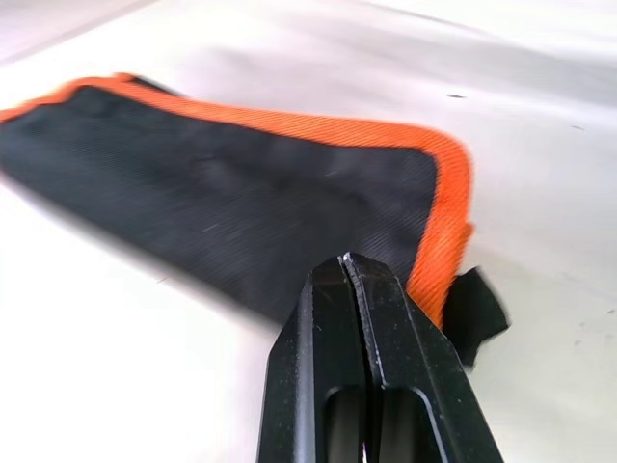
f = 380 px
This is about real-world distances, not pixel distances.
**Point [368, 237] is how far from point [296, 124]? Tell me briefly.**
Looks like 2.3 inches.

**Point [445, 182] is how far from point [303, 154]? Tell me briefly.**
Looks like 2.0 inches.

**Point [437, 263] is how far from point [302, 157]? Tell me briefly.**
Looks like 2.5 inches.

